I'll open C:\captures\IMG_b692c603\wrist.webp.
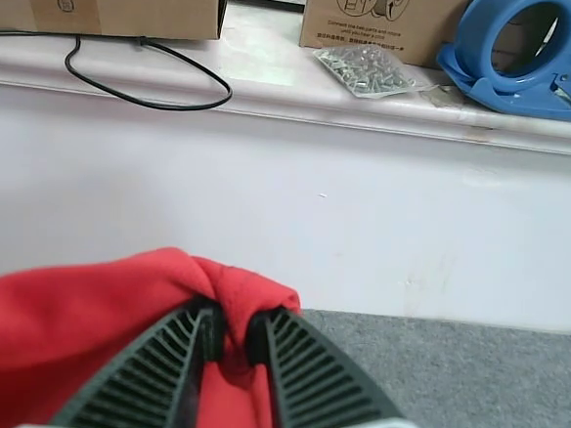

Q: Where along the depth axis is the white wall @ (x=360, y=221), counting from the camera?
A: 44.6 cm
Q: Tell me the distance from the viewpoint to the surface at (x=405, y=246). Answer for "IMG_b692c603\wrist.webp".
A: 46.8 cm
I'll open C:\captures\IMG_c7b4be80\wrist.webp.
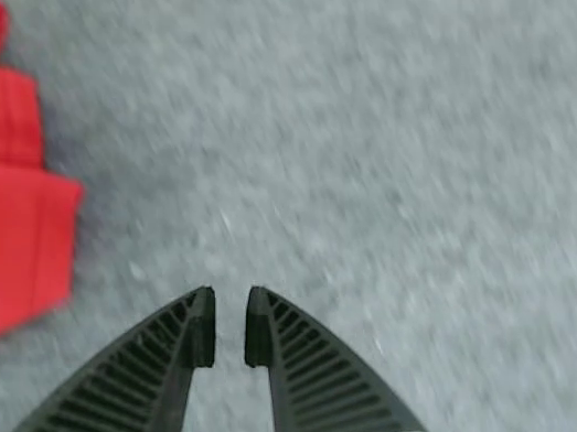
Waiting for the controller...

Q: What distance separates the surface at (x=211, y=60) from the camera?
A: 28.9 cm
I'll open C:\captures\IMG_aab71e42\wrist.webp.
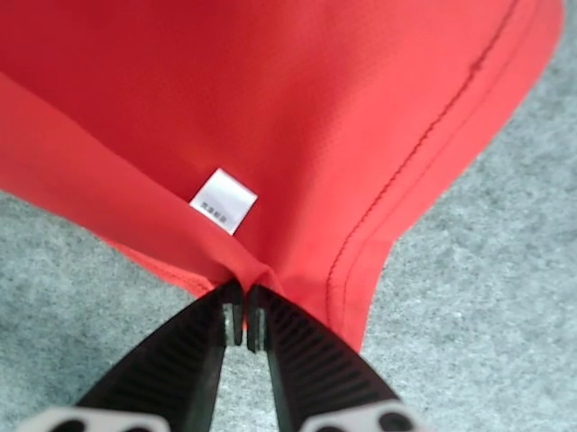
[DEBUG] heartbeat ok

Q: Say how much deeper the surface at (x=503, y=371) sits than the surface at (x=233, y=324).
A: 5.5 cm
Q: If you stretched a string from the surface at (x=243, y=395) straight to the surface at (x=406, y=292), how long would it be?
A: 8.0 cm
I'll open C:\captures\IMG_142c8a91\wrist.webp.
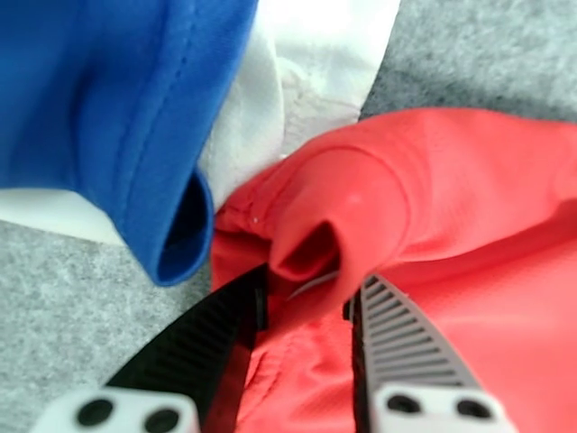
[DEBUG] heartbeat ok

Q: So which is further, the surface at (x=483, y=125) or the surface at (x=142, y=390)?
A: the surface at (x=483, y=125)
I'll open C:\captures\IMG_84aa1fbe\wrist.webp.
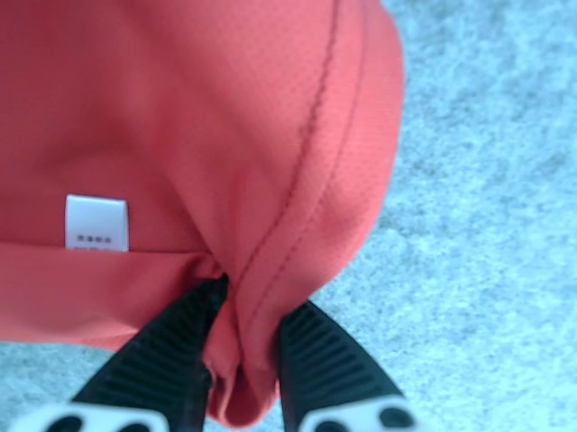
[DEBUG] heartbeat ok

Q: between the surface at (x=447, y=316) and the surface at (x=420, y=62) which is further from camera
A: the surface at (x=447, y=316)
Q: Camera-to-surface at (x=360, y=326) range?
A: 13.1 cm
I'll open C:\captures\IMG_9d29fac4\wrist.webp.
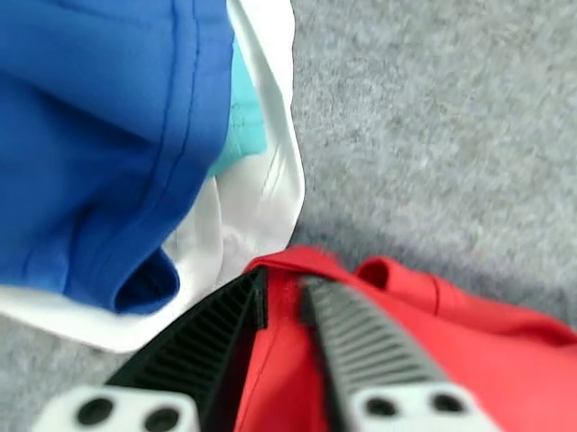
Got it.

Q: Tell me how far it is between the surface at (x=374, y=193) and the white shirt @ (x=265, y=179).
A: 4.5 cm
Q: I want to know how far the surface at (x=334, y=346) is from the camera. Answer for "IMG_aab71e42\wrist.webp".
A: 9.5 cm
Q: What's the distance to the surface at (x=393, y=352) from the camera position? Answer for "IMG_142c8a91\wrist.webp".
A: 8.7 cm
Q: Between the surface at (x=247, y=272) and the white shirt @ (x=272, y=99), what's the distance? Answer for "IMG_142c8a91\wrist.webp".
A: 5.0 cm
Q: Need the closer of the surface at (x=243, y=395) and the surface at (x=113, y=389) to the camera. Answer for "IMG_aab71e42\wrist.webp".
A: the surface at (x=113, y=389)
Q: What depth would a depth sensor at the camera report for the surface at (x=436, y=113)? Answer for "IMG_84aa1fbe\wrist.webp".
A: 10.4 cm
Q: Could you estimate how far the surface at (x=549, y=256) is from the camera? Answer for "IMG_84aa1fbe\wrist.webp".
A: 11.9 cm
